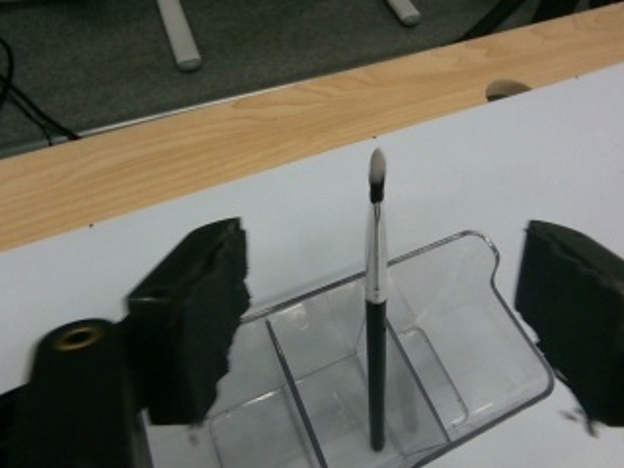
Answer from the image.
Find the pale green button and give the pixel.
Not in frame

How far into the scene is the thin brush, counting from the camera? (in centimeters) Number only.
14.4

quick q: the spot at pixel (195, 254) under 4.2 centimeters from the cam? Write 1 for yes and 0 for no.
0

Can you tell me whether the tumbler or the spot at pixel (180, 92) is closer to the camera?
No tumbler visible

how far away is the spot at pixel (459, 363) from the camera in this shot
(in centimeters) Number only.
22.7

